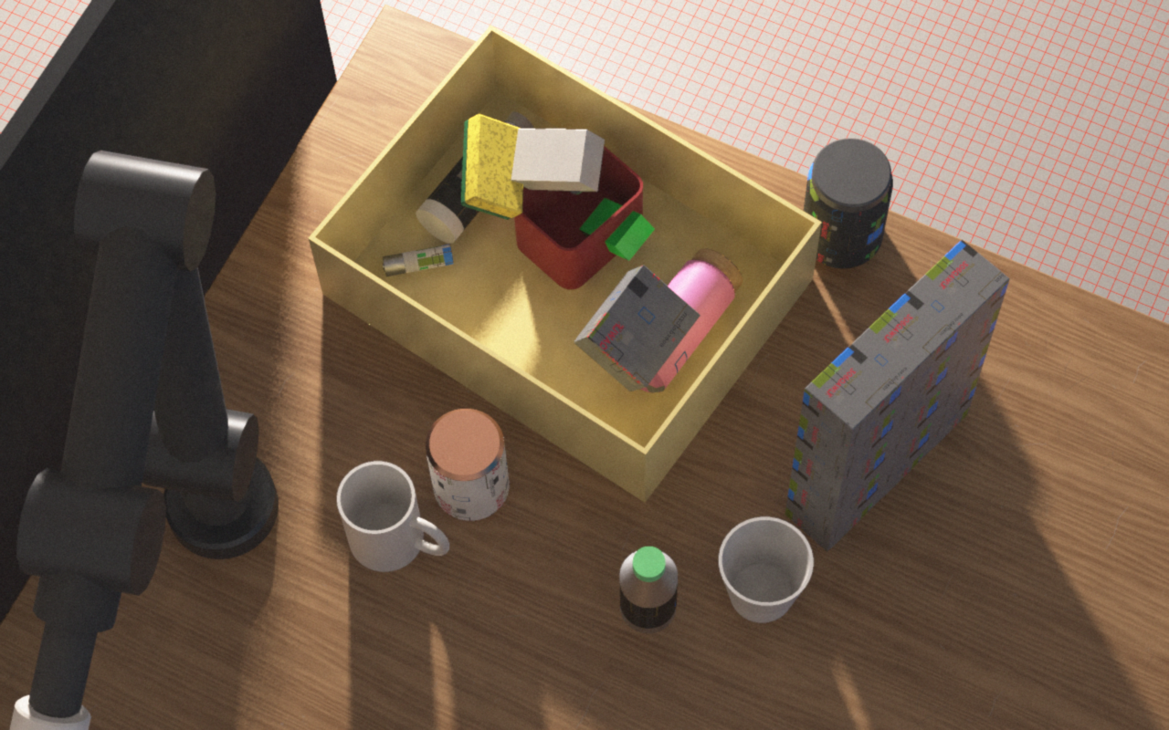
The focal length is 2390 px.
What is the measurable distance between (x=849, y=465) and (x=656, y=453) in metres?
0.215

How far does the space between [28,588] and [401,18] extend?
28.81 inches

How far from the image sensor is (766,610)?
2213 mm

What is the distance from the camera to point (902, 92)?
3.355 metres

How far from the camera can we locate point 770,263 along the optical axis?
243.6 cm

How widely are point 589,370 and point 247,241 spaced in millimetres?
384

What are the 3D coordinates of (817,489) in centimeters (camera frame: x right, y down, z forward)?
(21.5, 11.5, 220.4)

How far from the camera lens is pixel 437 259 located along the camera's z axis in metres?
2.425

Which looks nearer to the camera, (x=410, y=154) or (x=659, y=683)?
(x=659, y=683)

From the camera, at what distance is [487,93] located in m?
2.509

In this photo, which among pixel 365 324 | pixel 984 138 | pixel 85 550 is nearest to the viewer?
pixel 85 550

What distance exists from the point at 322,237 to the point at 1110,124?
1410 millimetres

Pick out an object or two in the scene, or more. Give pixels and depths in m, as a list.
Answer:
- bin (564, 217): 2.460 m
- block (558, 160): 2.336 m

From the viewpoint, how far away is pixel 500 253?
2.447 meters

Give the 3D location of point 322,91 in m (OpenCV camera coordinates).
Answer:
(-0.306, -0.320, 2.791)

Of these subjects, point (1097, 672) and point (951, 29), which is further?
point (951, 29)

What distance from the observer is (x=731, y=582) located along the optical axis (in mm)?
2274

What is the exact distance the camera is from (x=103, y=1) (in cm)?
219.8
